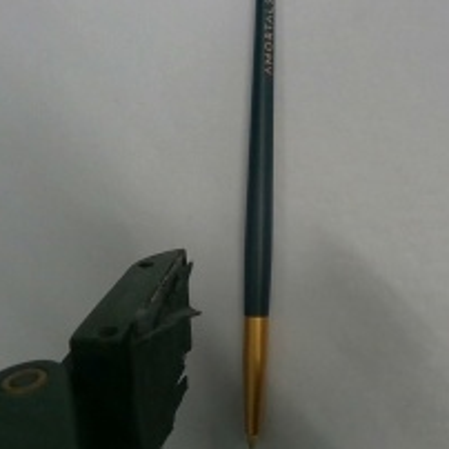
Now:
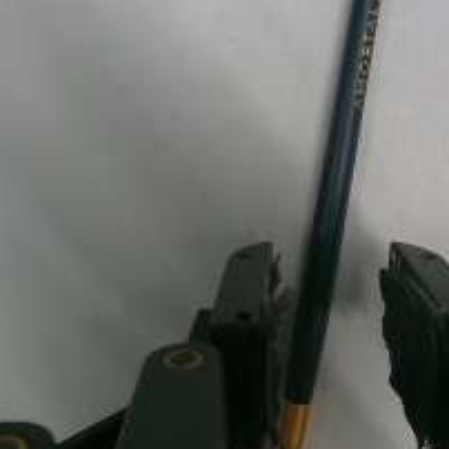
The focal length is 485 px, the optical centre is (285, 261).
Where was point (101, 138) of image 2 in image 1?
[90, 126]
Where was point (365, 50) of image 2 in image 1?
[271, 39]
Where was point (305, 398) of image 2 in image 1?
[261, 311]
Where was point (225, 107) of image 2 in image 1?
[178, 93]
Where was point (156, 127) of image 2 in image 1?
[130, 113]
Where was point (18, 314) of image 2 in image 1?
[26, 274]
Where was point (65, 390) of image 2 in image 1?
[62, 341]
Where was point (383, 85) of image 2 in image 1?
[289, 63]
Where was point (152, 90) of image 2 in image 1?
[125, 87]
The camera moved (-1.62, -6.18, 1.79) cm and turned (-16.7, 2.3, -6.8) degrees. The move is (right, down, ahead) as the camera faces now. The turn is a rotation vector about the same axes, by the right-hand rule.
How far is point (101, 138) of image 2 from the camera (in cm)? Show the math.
Match in image 1: (90, 126)
Lens distortion: small
Without the rotation = (90, 126) rotated by (16.7, -2.3, 6.8) degrees = (65, -78)
Shift in y = -78 - 138 = -216 px
Pixels from centre = -78 - 261 = -339 px
Depth = (focal length · move down - pixels from centre · move ahead) / shift = (485 · (-6.18) - (-339) · 1.79) / (-216) = (-2997.3 - (-606.81)) / (-216) = -2390.49 / (-216) = 11.1 cm
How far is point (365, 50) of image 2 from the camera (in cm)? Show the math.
Match in image 1: (271, 39)
Lens distortion: small
Without the rotation = (271, 39) rotated by (16.7, -2.3, 6.8) degrees = (288, -166)
Shift in y = -166 - 50 = -216 px
Pixels from centre = -166 - 261 = -427 px
Depth = (focal length · move down - pixels from centre · move ahead) / shift = (485 · (-6.18) - (-427) · 1.79) / (-216) = (-2997.3 - (-764.33)) / (-216) = -2232.97 / (-216) = 10.3 cm
